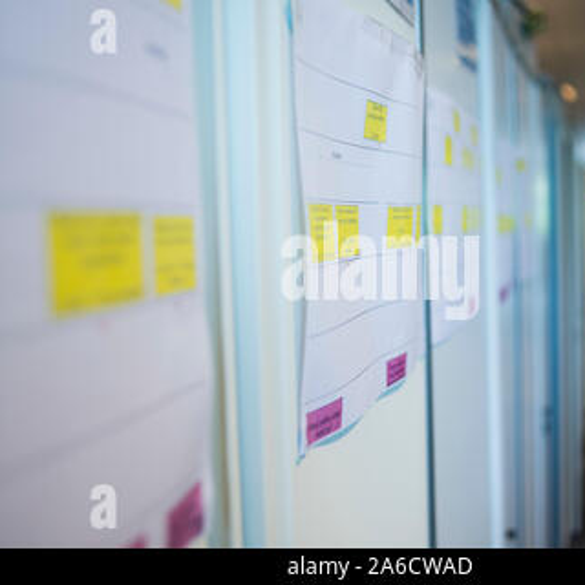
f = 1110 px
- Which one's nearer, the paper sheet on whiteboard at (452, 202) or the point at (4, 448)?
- The point at (4, 448)
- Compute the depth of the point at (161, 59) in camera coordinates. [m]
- 1.203 m
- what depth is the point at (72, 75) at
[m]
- 1.112 m
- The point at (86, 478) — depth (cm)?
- 114.4 cm
